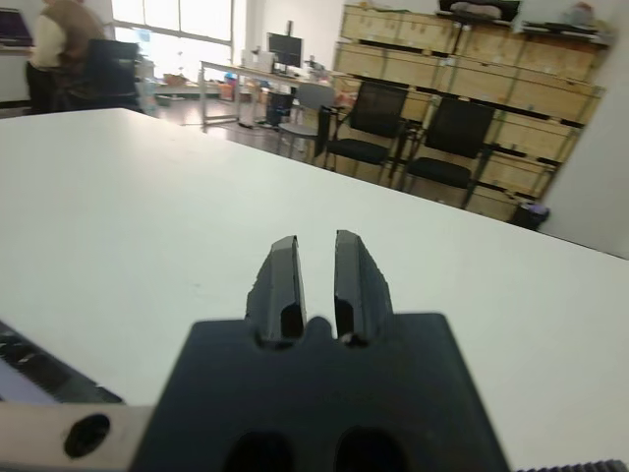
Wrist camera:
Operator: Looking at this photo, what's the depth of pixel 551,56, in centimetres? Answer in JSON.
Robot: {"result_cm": 205.1}
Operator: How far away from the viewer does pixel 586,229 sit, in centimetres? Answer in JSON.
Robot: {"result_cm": 214.8}
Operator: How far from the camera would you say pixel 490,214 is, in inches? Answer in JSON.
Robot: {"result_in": 97.9}
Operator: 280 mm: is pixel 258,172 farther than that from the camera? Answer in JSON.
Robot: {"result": true}
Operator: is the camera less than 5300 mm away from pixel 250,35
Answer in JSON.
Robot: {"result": true}
